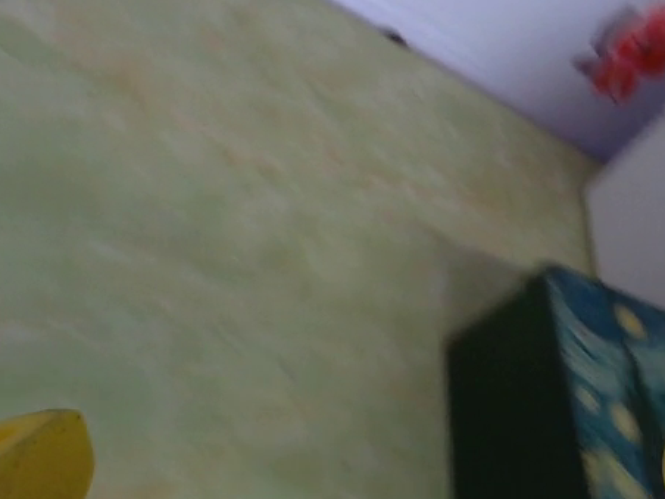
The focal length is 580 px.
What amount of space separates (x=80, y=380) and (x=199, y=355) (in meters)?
0.050

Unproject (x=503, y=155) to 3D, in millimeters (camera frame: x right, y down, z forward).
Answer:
(151, -83, 498)

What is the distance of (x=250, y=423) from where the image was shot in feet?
0.860

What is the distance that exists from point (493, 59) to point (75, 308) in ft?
1.419

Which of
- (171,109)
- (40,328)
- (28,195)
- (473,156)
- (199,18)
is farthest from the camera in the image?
(473,156)

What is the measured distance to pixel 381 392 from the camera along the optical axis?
303 mm

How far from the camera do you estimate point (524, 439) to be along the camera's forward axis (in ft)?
0.836

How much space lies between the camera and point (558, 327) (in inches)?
10.25

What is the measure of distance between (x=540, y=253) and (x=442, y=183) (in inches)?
3.78

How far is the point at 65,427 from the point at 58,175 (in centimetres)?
22.4

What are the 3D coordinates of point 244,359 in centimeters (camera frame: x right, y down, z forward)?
(-4.1, 5.2, 27.8)

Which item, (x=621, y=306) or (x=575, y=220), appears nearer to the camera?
(x=621, y=306)

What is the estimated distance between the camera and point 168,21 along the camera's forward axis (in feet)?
1.267

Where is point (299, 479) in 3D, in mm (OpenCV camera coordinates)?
(-14, 100, 259)

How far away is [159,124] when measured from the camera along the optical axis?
13.12 inches

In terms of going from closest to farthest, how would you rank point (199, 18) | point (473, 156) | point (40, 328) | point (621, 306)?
1. point (40, 328)
2. point (621, 306)
3. point (199, 18)
4. point (473, 156)

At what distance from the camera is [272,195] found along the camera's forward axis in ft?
1.128

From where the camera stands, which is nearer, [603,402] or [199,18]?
[603,402]

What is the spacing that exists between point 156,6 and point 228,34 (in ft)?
0.165

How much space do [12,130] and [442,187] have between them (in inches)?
10.84

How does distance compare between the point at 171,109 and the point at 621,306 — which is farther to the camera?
the point at 171,109

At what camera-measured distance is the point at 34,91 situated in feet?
1.002

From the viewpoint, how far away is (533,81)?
21.37 inches
